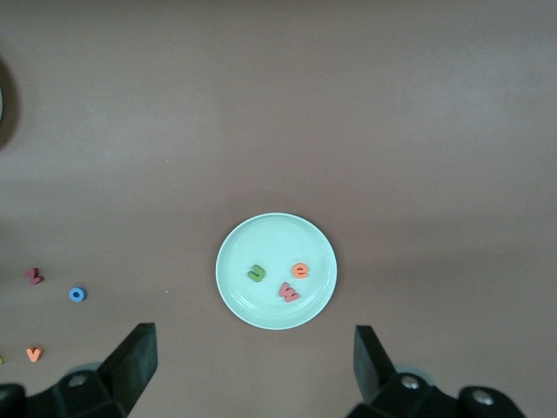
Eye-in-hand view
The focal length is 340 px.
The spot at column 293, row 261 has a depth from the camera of 56.5 cm.
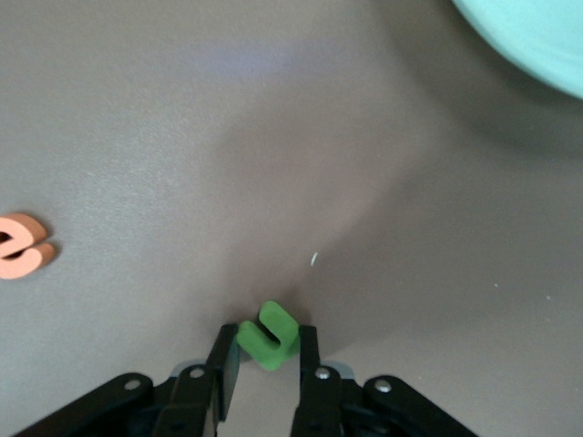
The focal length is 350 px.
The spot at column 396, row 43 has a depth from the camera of 13.4 cm.
